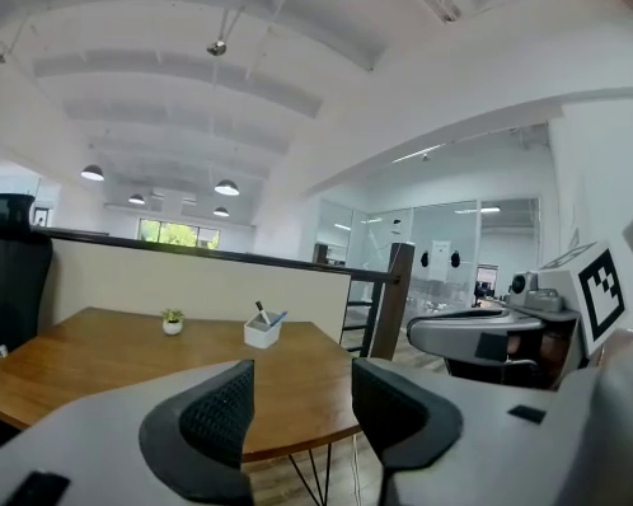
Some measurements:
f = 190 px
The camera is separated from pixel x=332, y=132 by 103.4 in.
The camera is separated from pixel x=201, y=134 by 140.7 in.
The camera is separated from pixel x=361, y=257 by 182.0 in.
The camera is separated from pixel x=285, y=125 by 137.5 in.
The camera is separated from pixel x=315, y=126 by 123.2 in.
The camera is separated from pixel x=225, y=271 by 30.0 in.
